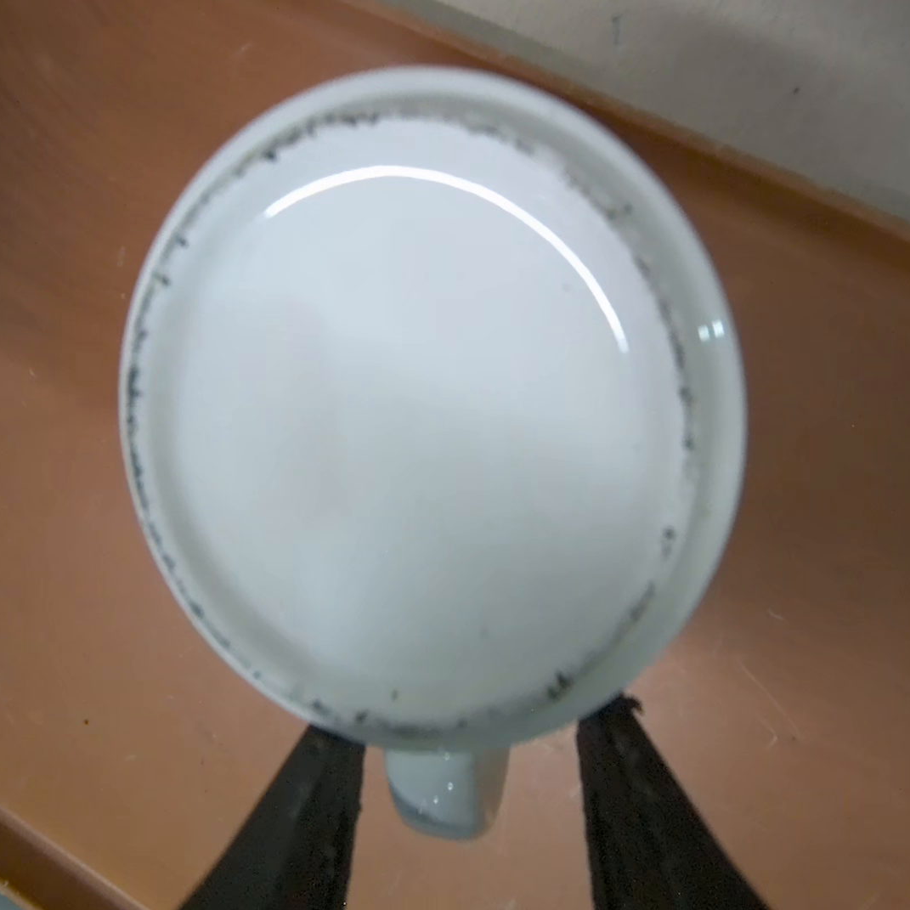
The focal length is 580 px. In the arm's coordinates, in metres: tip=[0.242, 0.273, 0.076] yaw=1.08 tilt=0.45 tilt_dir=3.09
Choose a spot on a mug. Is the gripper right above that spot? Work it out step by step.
Mug: pixel (435, 370)
Where the gripper would land: (512, 584)
Offset right in the picture: about 0.000 m
Offset up in the picture: about 0.055 m
Picture right, in the arm's axes = (cos(yaw), sin(yaw)) = (cos(1.08), sin(1.08)) = (0.471, 0.882)
Picture up, in the arm's axes = (-sin(yaw), cos(yaw)) = (-0.882, 0.471)
Move = offset right * picture right + offset up * picture up = 0.000 * (0.471, 0.882) + 0.055 * (-0.882, 0.471) = (-0.049, 0.026) m
Target = tip + move = (0.242, 0.273) + (-0.049, 0.026) = (0.193, 0.299) m
Distance to move = sqrt((-0.049)^2 + 0.026^2) = 0.055 m
Lined up (within 0.02 m)? 0.055 >= 0.02, so no
